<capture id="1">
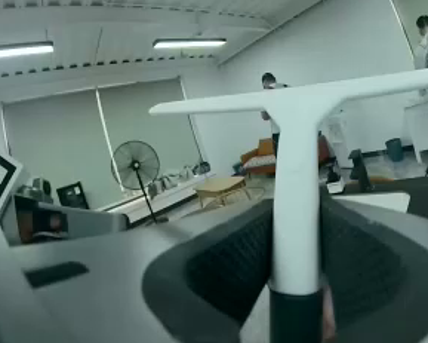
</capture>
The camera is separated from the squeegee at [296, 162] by 0.1 m.
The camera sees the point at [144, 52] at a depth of 3.8 m.
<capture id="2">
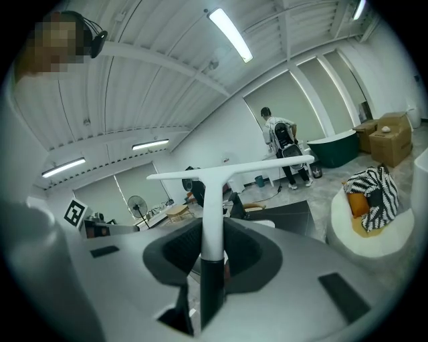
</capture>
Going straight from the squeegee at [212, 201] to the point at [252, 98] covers 3.2 m.
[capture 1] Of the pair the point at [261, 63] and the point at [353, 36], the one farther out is the point at [261, 63].
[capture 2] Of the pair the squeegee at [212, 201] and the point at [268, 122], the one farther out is the point at [268, 122].
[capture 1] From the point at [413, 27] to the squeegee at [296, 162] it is 3.4 m.
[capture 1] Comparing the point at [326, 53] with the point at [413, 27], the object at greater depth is the point at [326, 53].
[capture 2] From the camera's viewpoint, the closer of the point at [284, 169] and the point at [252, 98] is the point at [284, 169].
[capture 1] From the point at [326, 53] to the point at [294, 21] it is 0.9 m.
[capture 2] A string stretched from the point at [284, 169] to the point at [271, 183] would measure 0.6 m.
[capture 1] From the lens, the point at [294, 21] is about 3.0 m away.
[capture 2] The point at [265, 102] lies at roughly 2.2 m from the camera.
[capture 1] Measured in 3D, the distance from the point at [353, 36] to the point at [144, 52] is 3.6 m.
